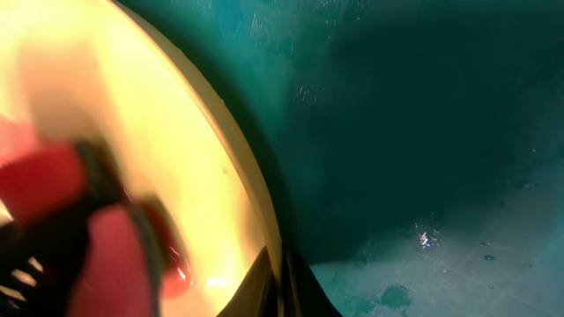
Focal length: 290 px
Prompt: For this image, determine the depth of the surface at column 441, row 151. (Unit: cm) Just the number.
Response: 6.8

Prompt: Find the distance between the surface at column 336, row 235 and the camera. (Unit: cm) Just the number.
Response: 8.7

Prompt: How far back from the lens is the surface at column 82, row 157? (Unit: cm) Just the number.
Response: 10.9

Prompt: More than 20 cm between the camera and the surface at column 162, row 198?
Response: No.

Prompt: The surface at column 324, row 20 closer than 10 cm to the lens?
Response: Yes.

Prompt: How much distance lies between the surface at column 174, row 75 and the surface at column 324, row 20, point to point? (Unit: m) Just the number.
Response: 0.047

